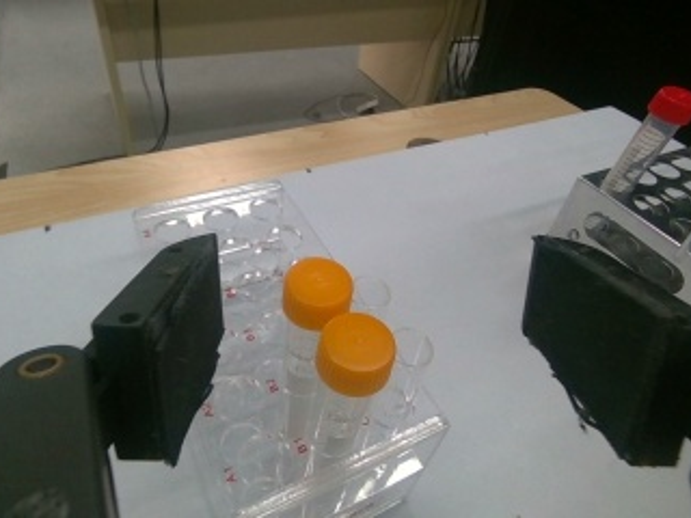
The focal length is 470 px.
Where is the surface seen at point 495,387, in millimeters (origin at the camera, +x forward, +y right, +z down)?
(263, 83, 71)

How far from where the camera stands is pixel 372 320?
5.10 inches

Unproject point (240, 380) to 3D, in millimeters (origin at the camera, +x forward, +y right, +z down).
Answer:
(169, -38, 44)

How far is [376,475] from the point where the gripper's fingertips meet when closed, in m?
0.088

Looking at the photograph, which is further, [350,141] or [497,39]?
[497,39]

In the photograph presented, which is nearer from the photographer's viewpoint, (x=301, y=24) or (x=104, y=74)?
(x=301, y=24)

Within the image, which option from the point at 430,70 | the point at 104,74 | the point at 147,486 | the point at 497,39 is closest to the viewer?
the point at 147,486

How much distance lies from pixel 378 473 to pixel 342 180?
0.268m

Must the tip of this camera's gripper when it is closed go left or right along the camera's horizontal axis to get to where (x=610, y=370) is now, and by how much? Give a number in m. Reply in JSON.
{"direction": "right", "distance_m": 0.039}

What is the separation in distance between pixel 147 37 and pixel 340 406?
1.446 m

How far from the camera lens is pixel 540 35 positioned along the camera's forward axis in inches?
51.23

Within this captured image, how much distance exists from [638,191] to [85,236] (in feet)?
1.161

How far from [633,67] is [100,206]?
1.179 metres

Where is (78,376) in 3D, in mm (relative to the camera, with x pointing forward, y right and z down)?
(60, -35, 16)

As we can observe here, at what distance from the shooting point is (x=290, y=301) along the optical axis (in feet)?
0.446

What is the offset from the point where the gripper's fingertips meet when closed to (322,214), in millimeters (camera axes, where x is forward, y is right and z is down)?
(242, -22, -35)

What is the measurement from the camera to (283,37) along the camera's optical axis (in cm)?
149.6

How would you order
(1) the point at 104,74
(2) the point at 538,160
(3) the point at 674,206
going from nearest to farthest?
(3) the point at 674,206 < (2) the point at 538,160 < (1) the point at 104,74

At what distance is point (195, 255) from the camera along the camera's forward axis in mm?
89

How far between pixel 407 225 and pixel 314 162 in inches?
5.23

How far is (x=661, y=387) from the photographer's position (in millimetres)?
71

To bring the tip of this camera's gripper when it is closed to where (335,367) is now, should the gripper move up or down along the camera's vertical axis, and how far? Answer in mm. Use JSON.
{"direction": "down", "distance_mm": 26}

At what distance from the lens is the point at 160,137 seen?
1511 millimetres

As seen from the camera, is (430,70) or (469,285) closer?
(469,285)

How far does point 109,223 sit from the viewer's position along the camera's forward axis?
0.320 metres

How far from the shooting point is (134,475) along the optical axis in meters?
0.205

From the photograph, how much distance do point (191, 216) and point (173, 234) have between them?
0.013 meters
